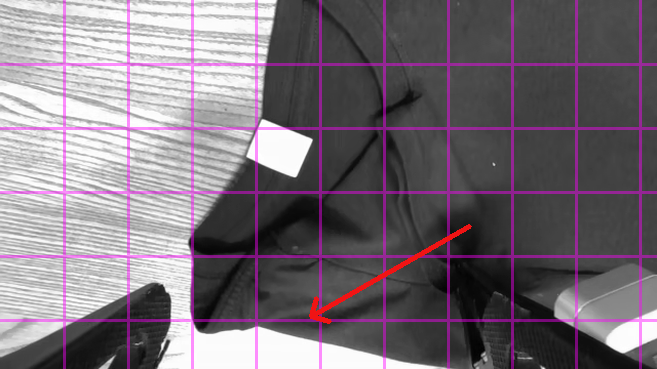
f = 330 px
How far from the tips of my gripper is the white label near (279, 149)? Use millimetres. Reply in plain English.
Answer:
Around 138 millimetres to the white label near (279, 149).
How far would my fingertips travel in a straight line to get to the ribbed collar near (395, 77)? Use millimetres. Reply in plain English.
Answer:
I estimate 162 millimetres.
